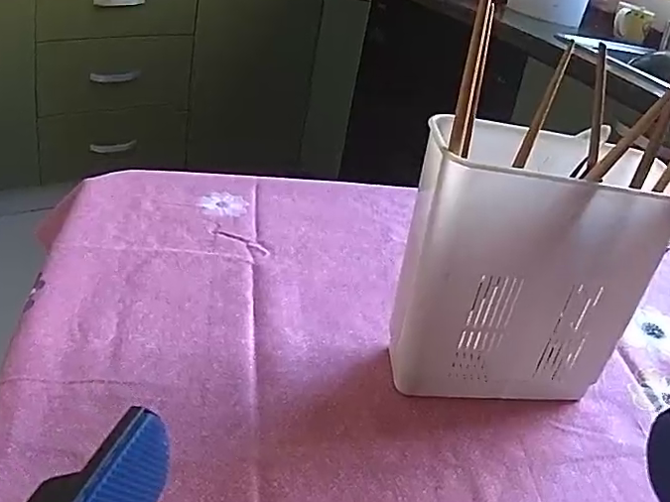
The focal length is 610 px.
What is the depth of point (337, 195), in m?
0.563
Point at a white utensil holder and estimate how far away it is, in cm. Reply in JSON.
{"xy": [524, 272], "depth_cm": 31.6}
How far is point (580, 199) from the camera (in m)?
0.294
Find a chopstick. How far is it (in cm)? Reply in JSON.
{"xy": [530, 151], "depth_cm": 33.0}
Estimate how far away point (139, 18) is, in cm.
149.8
